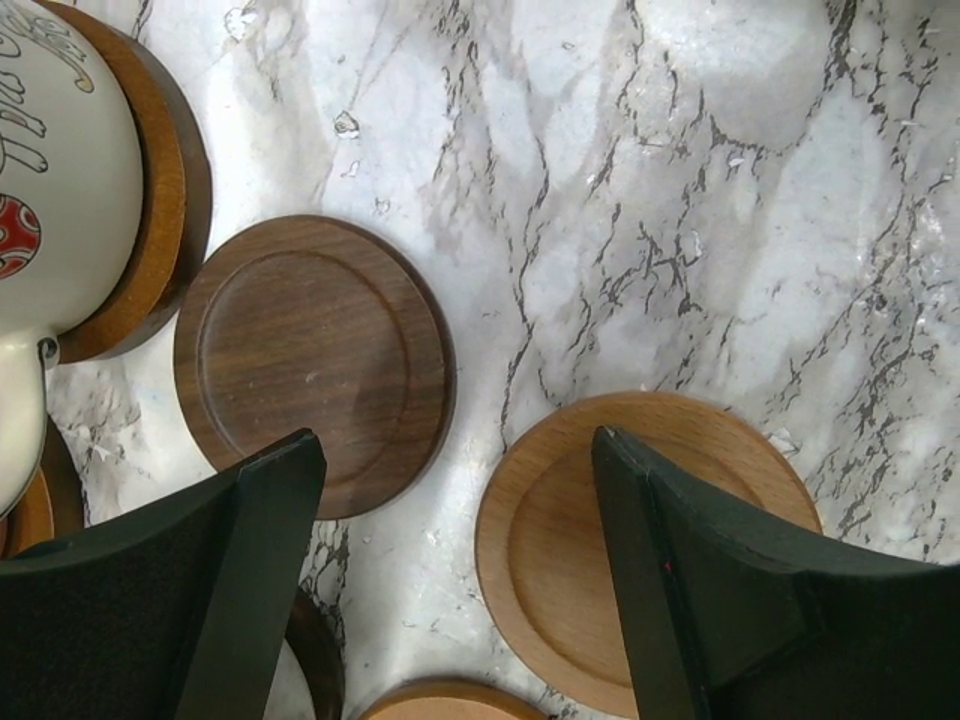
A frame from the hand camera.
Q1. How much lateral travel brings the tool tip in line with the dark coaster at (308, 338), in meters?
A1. Close to 0.044 meters left.

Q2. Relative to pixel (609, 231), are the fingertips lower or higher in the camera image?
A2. The fingertips are lower in the camera image.

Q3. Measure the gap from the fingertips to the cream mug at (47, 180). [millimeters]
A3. Close to 118 millimeters.

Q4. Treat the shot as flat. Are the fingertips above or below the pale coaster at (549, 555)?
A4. The fingertips appear above the pale coaster at (549, 555) in the shot.

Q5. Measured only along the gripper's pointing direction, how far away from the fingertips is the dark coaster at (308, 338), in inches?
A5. 1.4 inches or so.

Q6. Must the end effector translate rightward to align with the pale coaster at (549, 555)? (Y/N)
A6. Y

